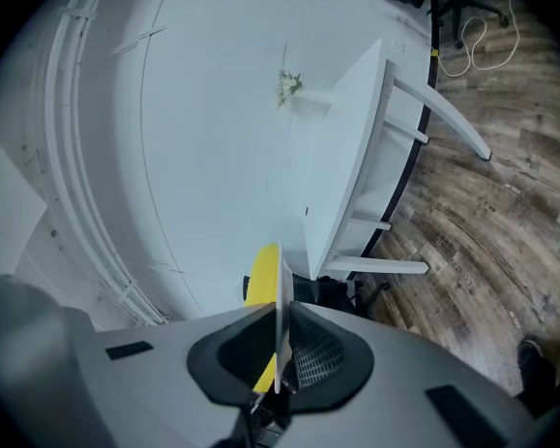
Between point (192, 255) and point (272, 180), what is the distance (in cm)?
126.5

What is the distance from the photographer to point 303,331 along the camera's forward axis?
0.08 m

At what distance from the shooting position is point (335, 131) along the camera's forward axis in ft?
1.89

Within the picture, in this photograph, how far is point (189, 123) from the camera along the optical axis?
85.0 cm

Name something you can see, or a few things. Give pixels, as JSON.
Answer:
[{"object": "corn", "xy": [261, 274]}, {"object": "plate", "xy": [280, 294]}]

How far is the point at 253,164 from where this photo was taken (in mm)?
999

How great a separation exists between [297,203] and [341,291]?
78.6 cm

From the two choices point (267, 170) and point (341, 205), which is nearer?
point (341, 205)

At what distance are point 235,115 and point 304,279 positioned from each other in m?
1.39

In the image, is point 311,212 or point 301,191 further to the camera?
point 301,191

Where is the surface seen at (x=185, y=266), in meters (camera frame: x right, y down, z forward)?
(-1.216, 0.532, 1.650)

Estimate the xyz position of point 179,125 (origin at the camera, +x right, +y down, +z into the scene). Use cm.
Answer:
(-74.1, -73.0, 85.2)

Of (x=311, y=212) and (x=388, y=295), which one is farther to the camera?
(x=388, y=295)

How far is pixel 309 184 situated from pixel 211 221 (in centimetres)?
90.6

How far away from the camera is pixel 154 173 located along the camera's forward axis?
3.436ft

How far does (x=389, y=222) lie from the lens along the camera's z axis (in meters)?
1.15

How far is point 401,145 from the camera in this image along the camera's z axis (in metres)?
0.83

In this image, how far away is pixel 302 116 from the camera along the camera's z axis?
816mm
